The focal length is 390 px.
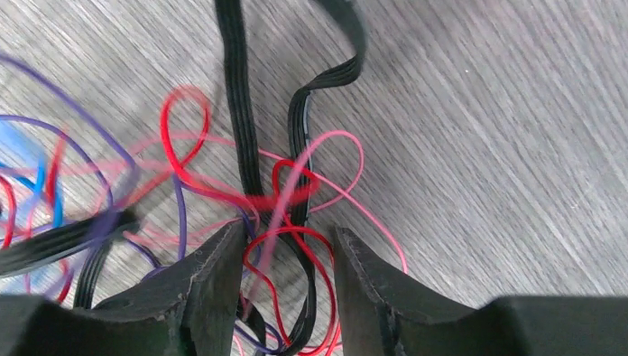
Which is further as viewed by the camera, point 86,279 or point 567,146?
point 86,279

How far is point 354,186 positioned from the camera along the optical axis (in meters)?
0.144

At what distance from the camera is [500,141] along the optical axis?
13.6 centimetres

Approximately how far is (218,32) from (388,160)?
0.232 ft

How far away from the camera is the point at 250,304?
0.164 meters

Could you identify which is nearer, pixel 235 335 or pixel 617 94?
pixel 617 94

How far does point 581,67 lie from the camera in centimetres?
12.6

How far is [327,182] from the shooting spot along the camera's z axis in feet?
0.469

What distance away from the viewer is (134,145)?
0.455 ft

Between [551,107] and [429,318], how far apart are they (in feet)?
0.323

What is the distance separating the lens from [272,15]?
12.1 cm

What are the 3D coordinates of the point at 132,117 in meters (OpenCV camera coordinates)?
(-0.064, -0.021, 0.135)

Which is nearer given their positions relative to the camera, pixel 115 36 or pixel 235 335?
pixel 115 36

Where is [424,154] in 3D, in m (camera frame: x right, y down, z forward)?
(0.038, -0.008, 0.138)

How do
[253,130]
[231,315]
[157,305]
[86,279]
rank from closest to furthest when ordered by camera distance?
[157,305]
[231,315]
[253,130]
[86,279]

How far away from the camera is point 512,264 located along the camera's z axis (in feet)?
0.510

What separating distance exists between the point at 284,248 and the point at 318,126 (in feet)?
0.167

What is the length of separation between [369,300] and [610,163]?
11.3 centimetres

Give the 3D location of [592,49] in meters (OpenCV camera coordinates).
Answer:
(0.085, -0.039, 0.123)

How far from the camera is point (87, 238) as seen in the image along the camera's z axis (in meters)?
0.146

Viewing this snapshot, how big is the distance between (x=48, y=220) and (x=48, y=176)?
2.0 centimetres

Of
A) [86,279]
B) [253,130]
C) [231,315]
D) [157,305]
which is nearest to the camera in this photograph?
[157,305]

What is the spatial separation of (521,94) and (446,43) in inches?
1.19
